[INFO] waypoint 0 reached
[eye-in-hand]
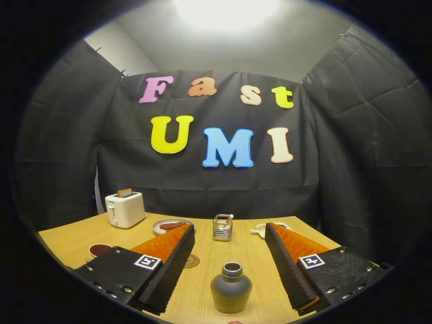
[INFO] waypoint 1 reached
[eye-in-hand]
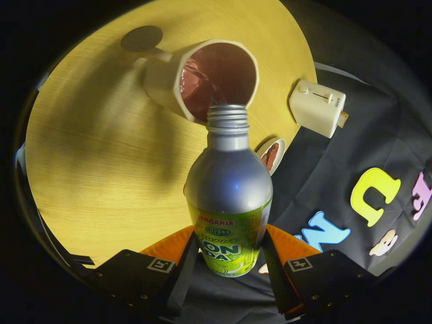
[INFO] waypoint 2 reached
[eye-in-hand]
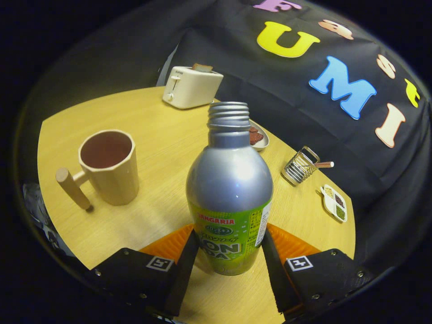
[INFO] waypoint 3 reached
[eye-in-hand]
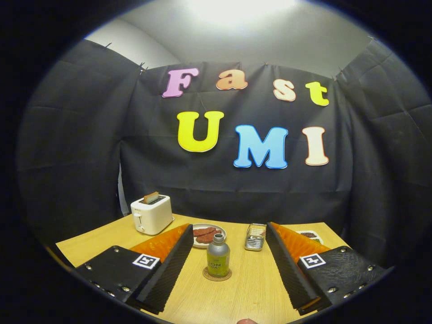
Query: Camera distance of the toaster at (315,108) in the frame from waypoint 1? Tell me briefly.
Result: 33.8 centimetres or so.
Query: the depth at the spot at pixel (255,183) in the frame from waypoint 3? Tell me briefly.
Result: Roughly 83.0 centimetres.
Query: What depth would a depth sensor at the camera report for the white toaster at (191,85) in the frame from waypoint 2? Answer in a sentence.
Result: The camera is 43.6 centimetres from the white toaster at (191,85) in the frame from waypoint 2.
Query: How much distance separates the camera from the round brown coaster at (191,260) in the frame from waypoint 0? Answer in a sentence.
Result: The round brown coaster at (191,260) in the frame from waypoint 0 sits about 35.1 centimetres away.
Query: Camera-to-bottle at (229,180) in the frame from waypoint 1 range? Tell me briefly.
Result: It's roughly 8.1 centimetres from the lens.
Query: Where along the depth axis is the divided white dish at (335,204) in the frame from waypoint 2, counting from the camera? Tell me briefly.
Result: 35.8 centimetres, roughly.
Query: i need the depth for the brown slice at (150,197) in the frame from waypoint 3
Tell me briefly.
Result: 63.5 centimetres or so.
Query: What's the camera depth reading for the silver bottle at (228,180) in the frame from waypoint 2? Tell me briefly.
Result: The depth is 8.0 centimetres.
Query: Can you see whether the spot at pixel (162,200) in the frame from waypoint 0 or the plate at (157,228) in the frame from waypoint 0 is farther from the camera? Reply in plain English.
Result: Looks like the spot at pixel (162,200) in the frame from waypoint 0.
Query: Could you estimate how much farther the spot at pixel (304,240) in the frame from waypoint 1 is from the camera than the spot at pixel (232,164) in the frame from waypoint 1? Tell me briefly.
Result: Looks like 49.4 centimetres.
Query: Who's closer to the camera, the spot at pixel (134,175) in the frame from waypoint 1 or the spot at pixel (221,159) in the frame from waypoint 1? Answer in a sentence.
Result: The spot at pixel (221,159) in the frame from waypoint 1 is nearer.
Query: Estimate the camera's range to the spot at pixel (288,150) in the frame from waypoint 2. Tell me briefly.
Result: Approximately 53.4 centimetres.
